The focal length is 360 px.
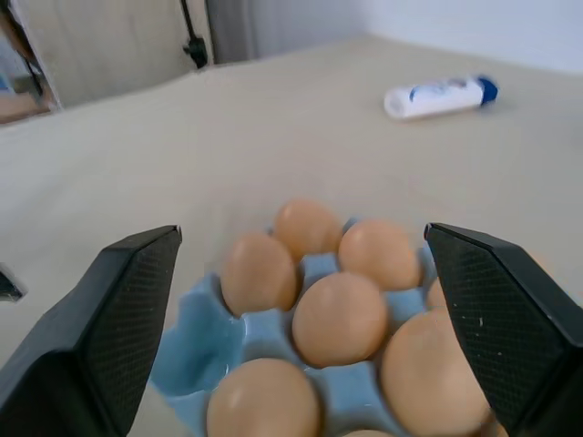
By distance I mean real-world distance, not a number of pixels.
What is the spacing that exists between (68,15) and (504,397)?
1.074 metres

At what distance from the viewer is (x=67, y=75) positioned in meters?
0.873

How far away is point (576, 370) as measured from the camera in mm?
55

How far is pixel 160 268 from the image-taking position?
8.7cm

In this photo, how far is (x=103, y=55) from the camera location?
0.917 metres

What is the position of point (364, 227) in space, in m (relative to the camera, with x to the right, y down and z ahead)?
(0.044, 0.005, 0.200)

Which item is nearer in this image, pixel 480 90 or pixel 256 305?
pixel 256 305

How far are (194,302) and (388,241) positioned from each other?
109mm

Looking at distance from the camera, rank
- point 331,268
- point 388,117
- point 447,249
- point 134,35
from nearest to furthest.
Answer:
point 447,249, point 331,268, point 388,117, point 134,35

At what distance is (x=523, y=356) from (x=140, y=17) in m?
1.132

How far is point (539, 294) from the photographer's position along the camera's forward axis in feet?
0.207

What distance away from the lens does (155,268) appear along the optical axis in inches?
3.28

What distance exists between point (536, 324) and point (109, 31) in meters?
1.097

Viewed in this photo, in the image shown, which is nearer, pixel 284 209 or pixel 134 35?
pixel 284 209

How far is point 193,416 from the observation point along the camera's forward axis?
0.430 feet

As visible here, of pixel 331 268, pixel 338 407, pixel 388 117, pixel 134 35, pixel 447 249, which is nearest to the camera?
pixel 447 249

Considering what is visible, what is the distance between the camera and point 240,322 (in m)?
0.168

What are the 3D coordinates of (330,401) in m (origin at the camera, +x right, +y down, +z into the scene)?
(0.016, 0.067, 0.130)

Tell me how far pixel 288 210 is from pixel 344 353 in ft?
0.324

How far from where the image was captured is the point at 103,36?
35.48 inches

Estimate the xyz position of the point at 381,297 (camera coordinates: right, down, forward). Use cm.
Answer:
(4.3, 3.6, 16.1)

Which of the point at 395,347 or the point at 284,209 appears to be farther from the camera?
the point at 284,209

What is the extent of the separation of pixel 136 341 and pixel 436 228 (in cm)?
8.0
